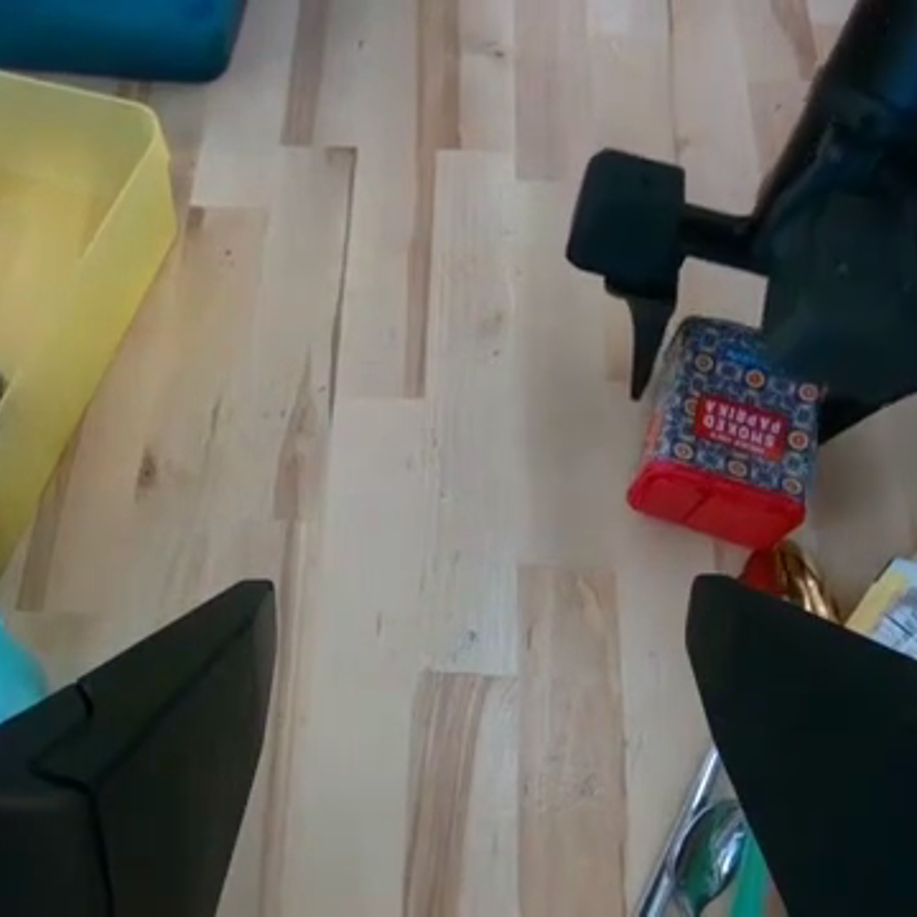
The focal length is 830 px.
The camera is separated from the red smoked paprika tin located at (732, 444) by 0.337 m.
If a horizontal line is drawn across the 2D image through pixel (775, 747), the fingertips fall above it.
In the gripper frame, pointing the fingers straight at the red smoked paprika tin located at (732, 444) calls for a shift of 0.122 m to the right and 0.051 m down.
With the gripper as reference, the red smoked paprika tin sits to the right.
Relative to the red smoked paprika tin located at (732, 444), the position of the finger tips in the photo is lower.
